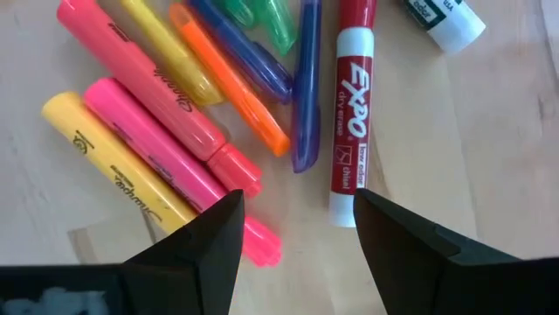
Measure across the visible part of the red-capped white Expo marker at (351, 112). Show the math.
Physical size ≈ 1.6 cm
Opposite edges: (336, 112), (370, 114)
Size in the image = √((370 - 336)² + (114 - 112)²) = 34 px
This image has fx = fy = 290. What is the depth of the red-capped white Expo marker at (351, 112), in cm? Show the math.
Distance = focal length × physical size / size in the image = 290 × 1.6 / 34 = 13.6 cm
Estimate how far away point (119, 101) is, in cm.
13.0
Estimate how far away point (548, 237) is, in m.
0.154
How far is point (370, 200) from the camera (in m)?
0.096
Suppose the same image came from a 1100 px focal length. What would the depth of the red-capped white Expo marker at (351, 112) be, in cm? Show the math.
Distance = focal length × physical size / size in the image = 1100 × 1.6 / 34 = 51.8 cm
